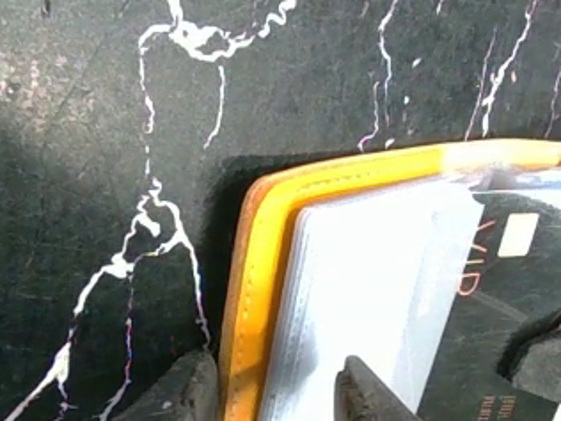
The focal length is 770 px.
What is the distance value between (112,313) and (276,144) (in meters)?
0.041

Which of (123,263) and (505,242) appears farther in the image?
(505,242)

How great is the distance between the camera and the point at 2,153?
0.346 ft

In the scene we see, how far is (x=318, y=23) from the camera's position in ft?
0.441

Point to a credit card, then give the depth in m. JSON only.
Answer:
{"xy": [489, 322], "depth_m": 0.189}

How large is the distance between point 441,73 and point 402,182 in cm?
2.5

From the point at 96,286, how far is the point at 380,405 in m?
0.050

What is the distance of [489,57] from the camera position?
171mm

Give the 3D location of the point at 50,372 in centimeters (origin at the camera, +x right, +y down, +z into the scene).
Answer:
(-3.8, 2.7, 12.5)

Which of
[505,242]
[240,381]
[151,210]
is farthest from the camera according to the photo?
[505,242]

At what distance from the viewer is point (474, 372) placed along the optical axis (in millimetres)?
194

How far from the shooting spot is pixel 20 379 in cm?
12.2

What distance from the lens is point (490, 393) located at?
20.3 centimetres

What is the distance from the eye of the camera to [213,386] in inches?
5.53

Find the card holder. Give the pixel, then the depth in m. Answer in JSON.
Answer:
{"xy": [240, 354], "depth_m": 0.147}

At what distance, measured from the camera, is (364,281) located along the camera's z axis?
6.10 inches

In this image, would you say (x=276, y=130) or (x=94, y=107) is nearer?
(x=94, y=107)

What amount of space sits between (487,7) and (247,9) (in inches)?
2.51

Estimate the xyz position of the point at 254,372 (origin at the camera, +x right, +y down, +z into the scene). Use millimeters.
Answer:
(-5, 32, 151)
